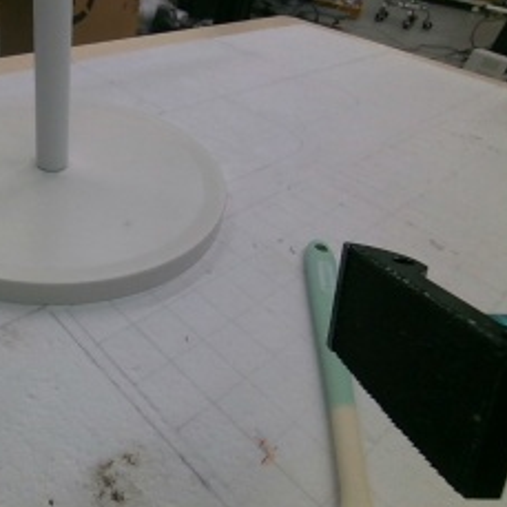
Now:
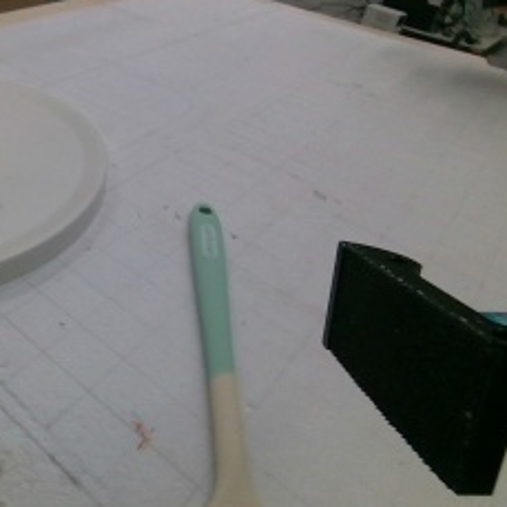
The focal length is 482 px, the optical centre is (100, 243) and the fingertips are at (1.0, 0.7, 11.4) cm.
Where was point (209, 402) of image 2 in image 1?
[330, 431]
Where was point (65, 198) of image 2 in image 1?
[188, 221]
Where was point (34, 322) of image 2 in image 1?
[161, 333]
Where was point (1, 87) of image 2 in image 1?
[123, 112]
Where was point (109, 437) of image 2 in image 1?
[234, 448]
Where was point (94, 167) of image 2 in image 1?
[214, 195]
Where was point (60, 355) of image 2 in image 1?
[187, 367]
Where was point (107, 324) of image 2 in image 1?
[229, 344]
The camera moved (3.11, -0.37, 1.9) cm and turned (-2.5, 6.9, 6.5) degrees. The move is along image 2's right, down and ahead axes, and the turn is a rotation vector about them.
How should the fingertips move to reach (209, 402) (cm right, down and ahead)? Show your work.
In image 1: (330, 431)
Lens distortion: small
With the camera's turn undone = (330, 431) rotated by (2.5, -6.9, -6.5) degrees = (277, 376)
Parallax in x = 277 - 209 = 68 px
Pixels from centre = 277 - 100 = 177 px
Depth = (focal length × move right - pixels from centre × move ahead) / parallax = (482 × 3.11 - 177 × 1.9) / 68 = (1499.02 - 336.3) / 68 = 1162.72 / 68 = 17.1 cm
Right of the camera = (x - centre x) × depth / focal length = (209 - 100) × 17.1 / 482 = 3.9 cm
Down from the camera = (y - centre y) × depth / focal length = (402 - 243) × 17.1 / 482 = 5.6 cm
Offset = (right, down, depth) - fingertips = (3.9, 5.6, 17.1) - (1.0, 0.7, 11.4) = (2.9, 4.9, 5.7) cm
Would the fingertips close on that exact spot? no
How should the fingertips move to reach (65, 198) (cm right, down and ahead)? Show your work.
In image 1: (188, 221)
Lens distortion: small
With the camera's turn undone = (188, 221) rotated by (2.5, -6.9, -6.5) degrees = (125, 194)
Parallax in x = 125 - 65 = 60 px
Pixels from centre = 125 - 100 = 25 px
Depth = (focal length × move right - pixels from centre × move ahead) / parallax = (482 × 3.11 - 25 × 1.9) / 60 = (1499.02 - 47.5) / 60 = 1451.52 / 60 = 24.2 cm
Right of the camera = (x - centre x) × depth / focal length = (65 - 100) × 24.2 / 482 = -1.8 cm
Down from the camera = (y - centre y) × depth / focal length = (198 - 243) × 24.2 / 482 = -2.3 cm
Offset = (right, down, depth) - fingertips = (-1.8, -2.3, 24.2) - (1.0, 0.7, 11.4) = (-2.8, -3.0, 12.8) cm
Would the fingertips close on that exact spot? no
